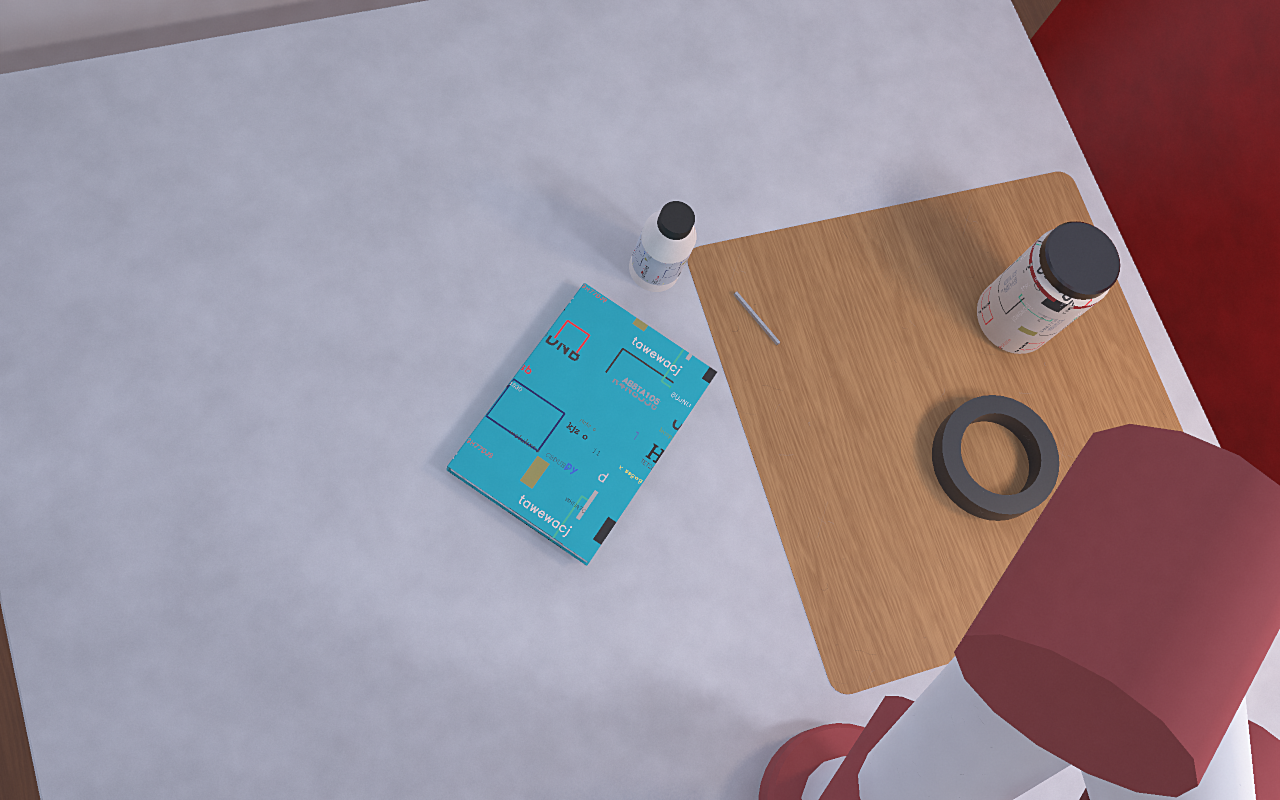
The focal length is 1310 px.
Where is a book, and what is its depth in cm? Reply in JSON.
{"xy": [582, 423], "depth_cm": 111.7}
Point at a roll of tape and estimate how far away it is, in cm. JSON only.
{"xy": [1030, 439], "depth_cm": 118.7}
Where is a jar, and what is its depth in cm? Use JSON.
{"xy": [1048, 287], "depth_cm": 111.8}
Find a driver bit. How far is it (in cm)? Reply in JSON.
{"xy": [756, 318], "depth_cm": 119.0}
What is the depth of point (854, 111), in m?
1.289
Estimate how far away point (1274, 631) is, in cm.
49.4
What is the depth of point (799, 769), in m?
1.034
